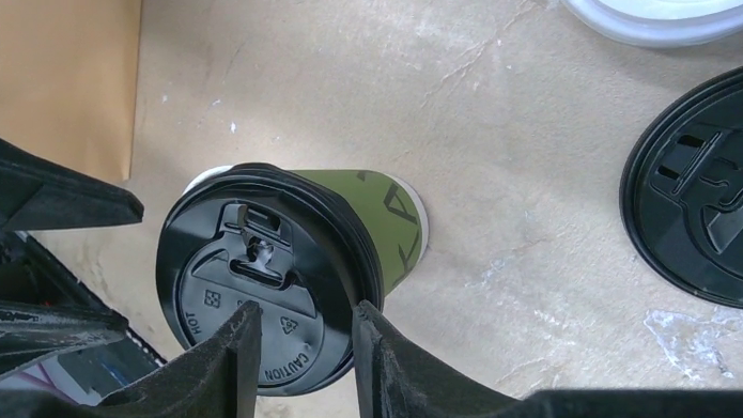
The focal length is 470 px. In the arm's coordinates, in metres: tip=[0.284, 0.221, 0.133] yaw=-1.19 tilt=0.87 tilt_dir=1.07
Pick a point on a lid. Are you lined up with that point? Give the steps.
Lid: pixel (261, 269)
Where the gripper would land if lowered vertically: (316, 303)
Gap right in the image ~ -0.021 m
Gap up in the image ~ 0.009 m
Image right, in the arm's axes = (cos(yaw), sin(yaw)) = (cos(-1.19), sin(-1.19)) = (0.372, -0.928)
Image up, in the arm's axes = (-sin(yaw), cos(yaw)) = (0.928, 0.372)
Move = gap right * image right + gap up * image up = -0.021 * (0.372, -0.928) + 0.009 * (0.928, 0.372) = (0.001, 0.023) m
Target = tip + move = (0.284, 0.221) + (0.001, 0.023) = (0.285, 0.244) m
Length of the move = sqrt(0.001**2 + 0.023**2) = 0.023 m
Lined up (within 0.02 m)? 0.023 >= 0.02, so no
